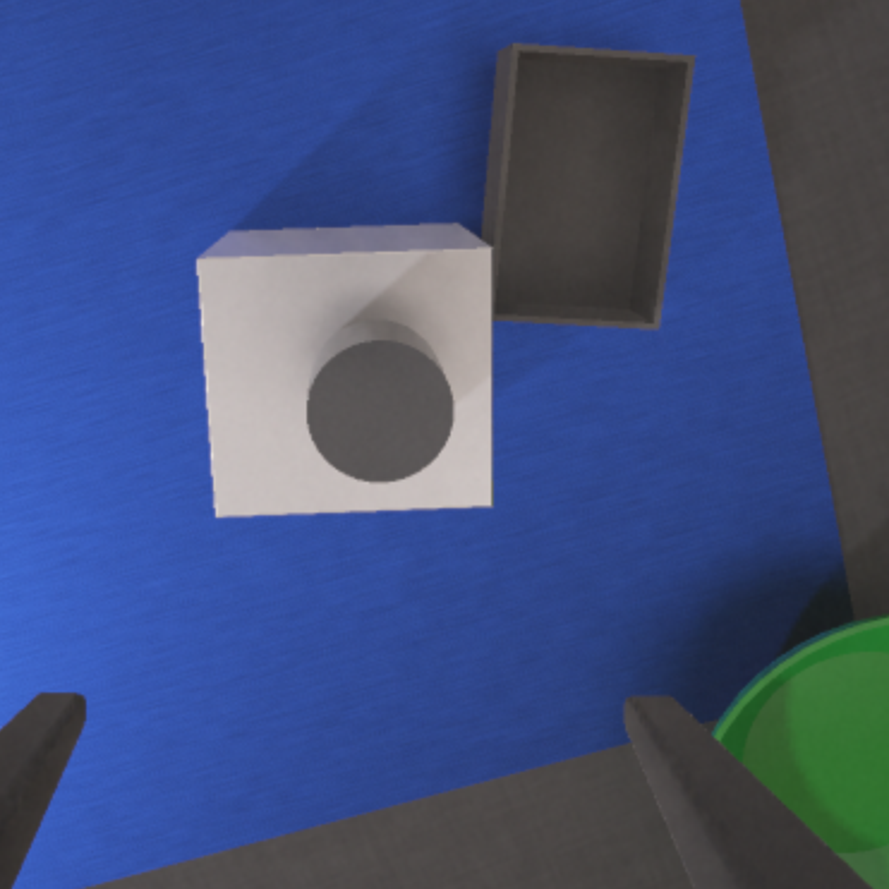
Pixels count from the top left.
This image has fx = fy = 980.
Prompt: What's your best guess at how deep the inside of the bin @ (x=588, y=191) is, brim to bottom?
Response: 2.7 cm

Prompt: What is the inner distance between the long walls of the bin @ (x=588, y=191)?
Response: 5.1 cm

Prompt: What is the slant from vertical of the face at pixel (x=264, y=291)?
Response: 90 deg

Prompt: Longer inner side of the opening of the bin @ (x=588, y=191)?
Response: 7.9 cm

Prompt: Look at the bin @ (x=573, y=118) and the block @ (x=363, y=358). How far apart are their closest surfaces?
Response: 0.6 cm

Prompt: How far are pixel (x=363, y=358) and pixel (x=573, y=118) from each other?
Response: 13.8 cm

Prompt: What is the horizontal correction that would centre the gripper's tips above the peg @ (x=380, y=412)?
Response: 0.8 cm

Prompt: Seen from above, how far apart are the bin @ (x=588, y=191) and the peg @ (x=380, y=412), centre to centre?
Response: 8.2 cm

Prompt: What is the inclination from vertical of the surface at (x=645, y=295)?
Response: 1 deg

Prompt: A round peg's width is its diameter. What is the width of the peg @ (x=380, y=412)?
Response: 3.5 cm

